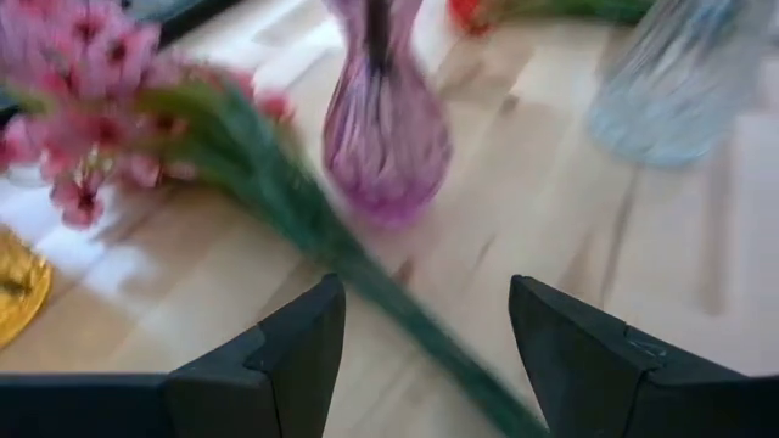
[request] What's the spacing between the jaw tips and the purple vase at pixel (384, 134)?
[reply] Distance is 78 millimeters.
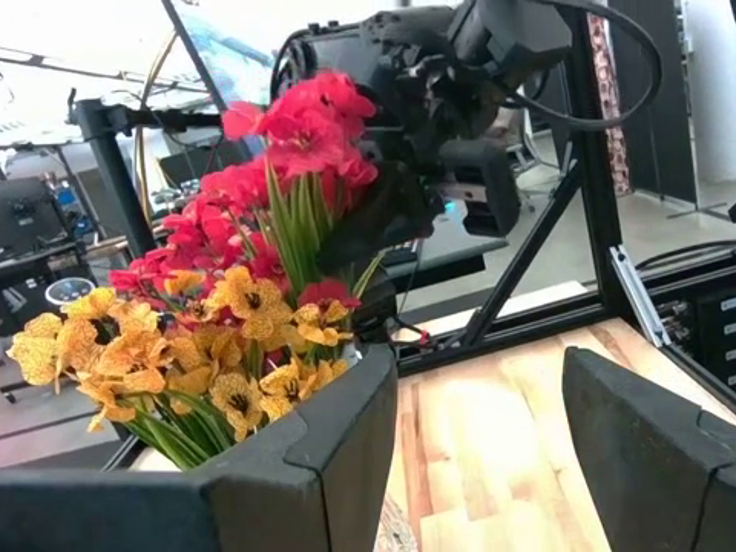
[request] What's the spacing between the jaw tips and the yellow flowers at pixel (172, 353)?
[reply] Distance is 181 millimeters.
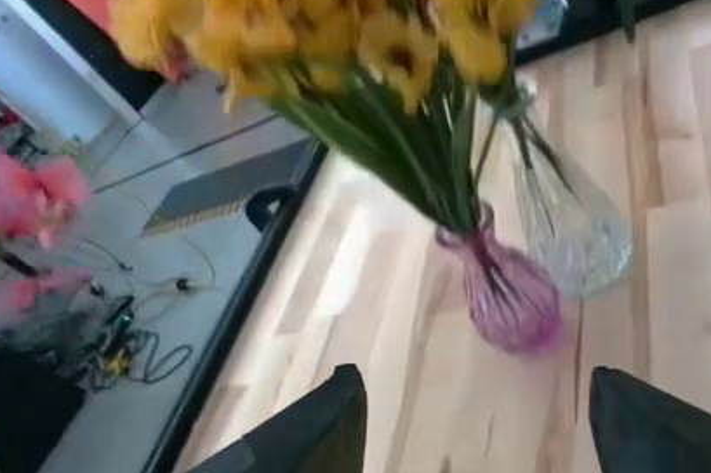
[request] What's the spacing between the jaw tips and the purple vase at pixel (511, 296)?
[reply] Distance is 243 millimeters.
